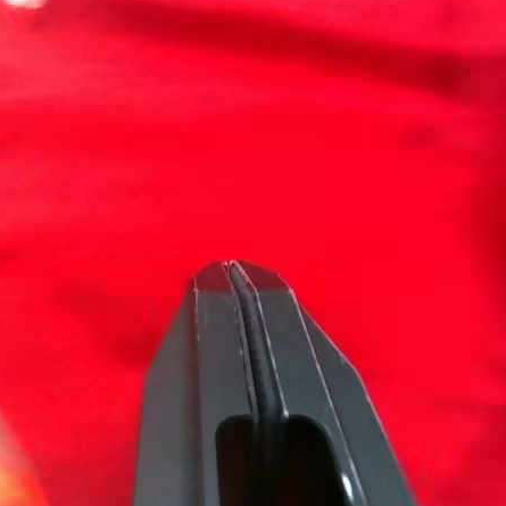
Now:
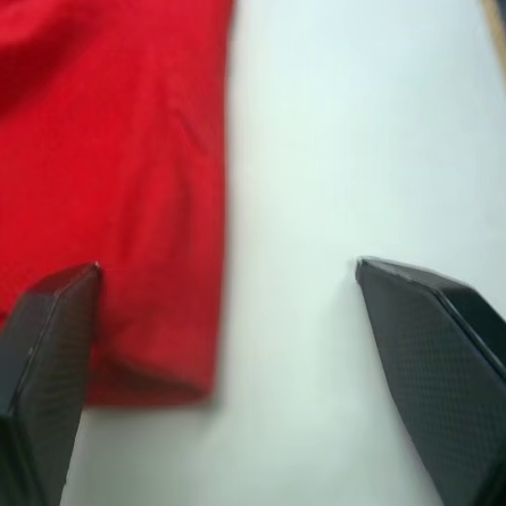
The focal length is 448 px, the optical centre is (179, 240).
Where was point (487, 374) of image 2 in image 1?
on the gripper
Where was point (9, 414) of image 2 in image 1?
on the gripper
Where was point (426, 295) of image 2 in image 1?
on the gripper
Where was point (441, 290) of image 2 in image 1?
on the gripper
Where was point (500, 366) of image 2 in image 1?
on the gripper
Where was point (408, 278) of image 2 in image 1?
on the gripper
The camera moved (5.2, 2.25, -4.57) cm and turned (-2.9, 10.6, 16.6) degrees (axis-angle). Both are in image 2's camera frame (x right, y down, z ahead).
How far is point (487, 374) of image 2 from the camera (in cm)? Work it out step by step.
Same point in image 1: it moves with the camera, so can't triangulate
Estimated depth ~ 6.2 cm
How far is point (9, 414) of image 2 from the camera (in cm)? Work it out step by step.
Same point in image 1: it moves with the camera, so can't triangulate
Estimated depth ~ 5.6 cm
